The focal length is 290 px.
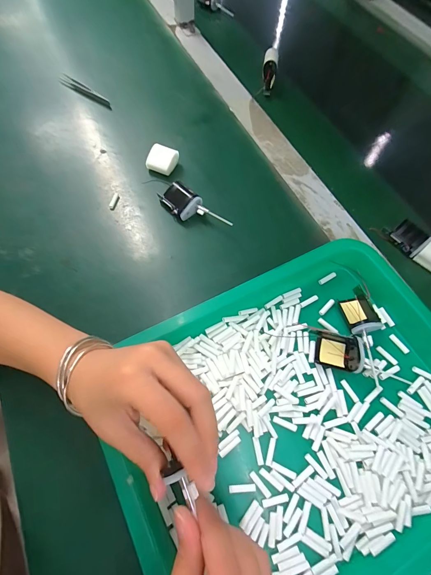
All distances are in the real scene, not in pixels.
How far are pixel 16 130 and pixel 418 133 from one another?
1009 mm

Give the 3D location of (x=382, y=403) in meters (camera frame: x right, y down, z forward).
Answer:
(0.162, 0.112, 0.284)

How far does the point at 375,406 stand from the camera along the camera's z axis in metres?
0.282

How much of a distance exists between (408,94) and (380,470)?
0.976 m

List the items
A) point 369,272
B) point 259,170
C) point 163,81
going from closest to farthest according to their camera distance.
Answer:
point 369,272 < point 259,170 < point 163,81

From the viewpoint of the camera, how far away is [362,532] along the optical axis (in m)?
0.240

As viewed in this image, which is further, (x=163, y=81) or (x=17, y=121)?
(x=163, y=81)

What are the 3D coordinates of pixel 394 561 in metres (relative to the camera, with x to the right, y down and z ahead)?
(0.134, 0.205, 0.219)

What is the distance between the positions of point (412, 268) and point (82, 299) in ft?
1.334

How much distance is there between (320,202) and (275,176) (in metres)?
0.072

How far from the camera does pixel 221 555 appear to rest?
156mm

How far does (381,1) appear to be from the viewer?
0.660m

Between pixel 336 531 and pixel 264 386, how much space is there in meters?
0.124

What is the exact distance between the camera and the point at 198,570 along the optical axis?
0.532 ft

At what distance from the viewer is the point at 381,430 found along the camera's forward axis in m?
0.272

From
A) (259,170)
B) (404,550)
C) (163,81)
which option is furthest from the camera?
(163,81)

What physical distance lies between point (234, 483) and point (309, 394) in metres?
0.104

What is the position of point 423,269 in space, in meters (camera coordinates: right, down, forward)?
(0.264, -0.023, 0.371)

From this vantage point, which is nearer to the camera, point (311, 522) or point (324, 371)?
point (311, 522)

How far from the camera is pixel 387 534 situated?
0.767 feet

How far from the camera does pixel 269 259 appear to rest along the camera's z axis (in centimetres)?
35.8

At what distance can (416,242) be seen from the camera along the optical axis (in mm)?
365
